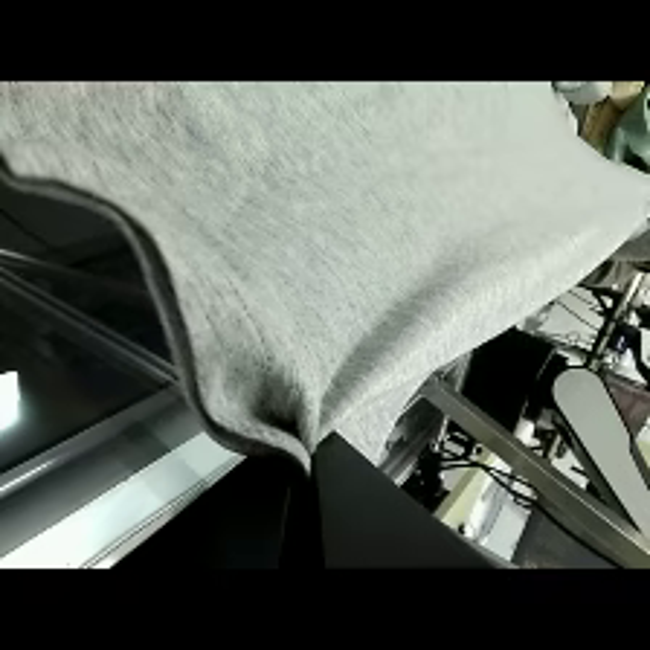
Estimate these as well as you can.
The scene depth at point (387, 468) is 0.721 m.
Of point (462, 433) and point (30, 523), nearest the camera position is point (30, 523).
From the lens, point (68, 343) is about 0.272 m away.
Point (596, 410) sits 0.708 m from the camera.
Point (132, 500) lies at roughly 0.342 m from the camera.
As far as I can tell, point (140, 335) is 0.305 m from the camera.
